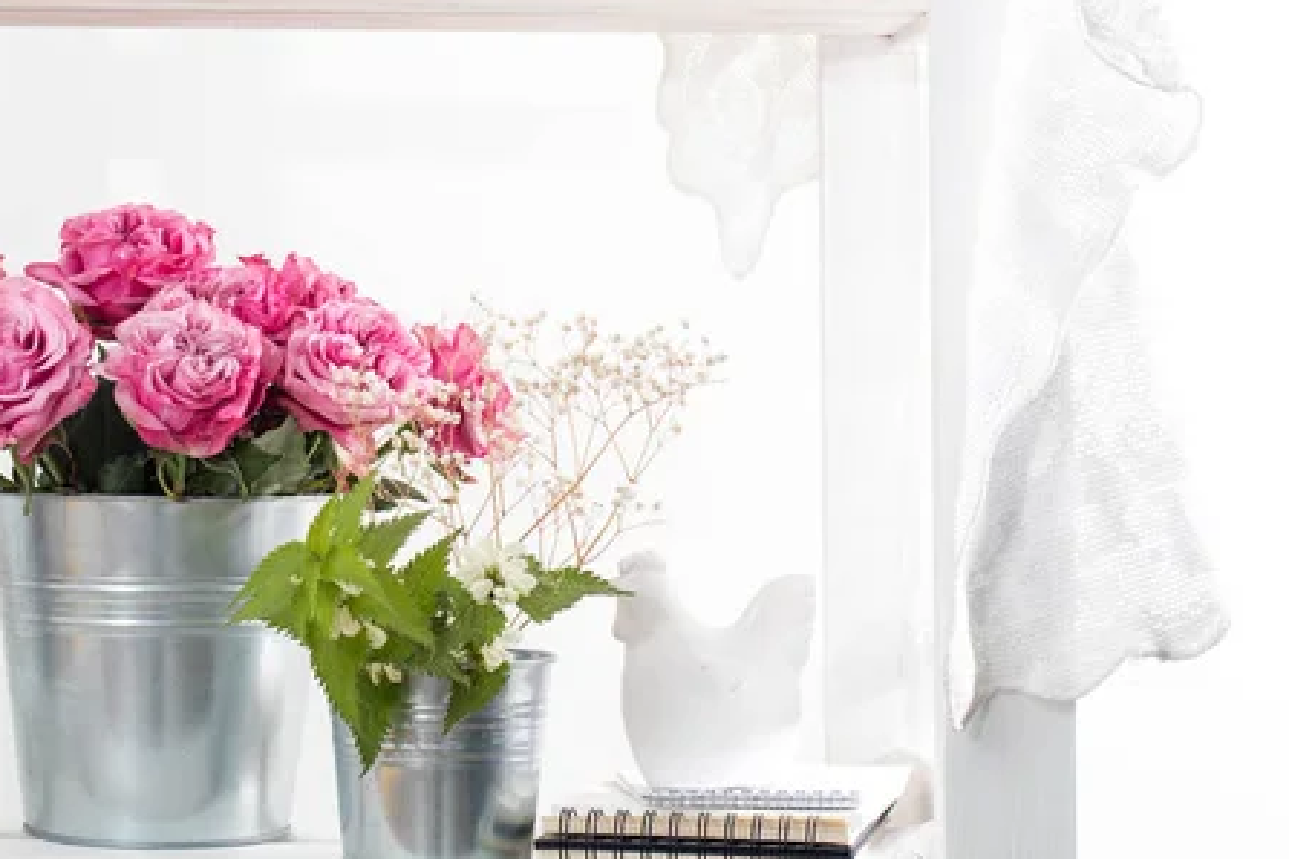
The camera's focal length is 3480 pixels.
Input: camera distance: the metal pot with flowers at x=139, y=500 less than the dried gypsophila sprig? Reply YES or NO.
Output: YES
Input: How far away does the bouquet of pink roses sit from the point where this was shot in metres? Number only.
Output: 1.52
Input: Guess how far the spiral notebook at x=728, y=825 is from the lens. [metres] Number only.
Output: 1.50
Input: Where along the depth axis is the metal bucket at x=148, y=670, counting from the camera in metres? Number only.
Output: 1.56
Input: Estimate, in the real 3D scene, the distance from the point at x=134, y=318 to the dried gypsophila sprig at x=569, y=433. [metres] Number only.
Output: 0.41
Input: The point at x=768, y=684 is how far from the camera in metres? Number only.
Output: 1.53
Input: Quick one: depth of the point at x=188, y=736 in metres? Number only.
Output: 1.57
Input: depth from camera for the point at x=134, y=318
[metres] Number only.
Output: 1.55
